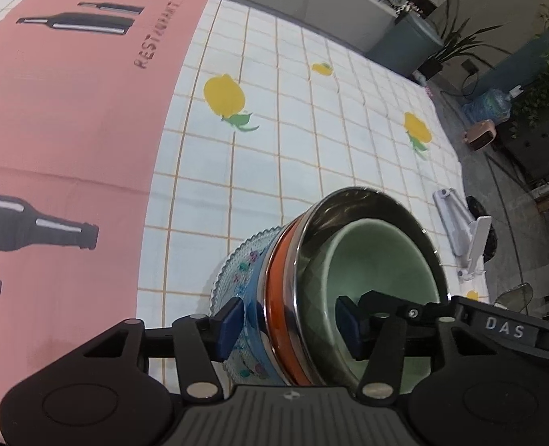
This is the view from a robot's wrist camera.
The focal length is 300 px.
1. So how far away from us is pixel column 494, row 235 in this picture? Reply in plain English.
861 mm from the camera.
2. How far does the camera sit from pixel column 447, row 332? Reply in plain English.
Pixel column 447, row 332 sits about 78 mm away.
3. What distance separates pixel column 210, row 114 from the camera? Reply in plain English.
279 mm.
4. How much farther from the viewer is pixel column 450, row 110 than pixel column 252, row 130? Reply in plain English.
By about 1492 mm.
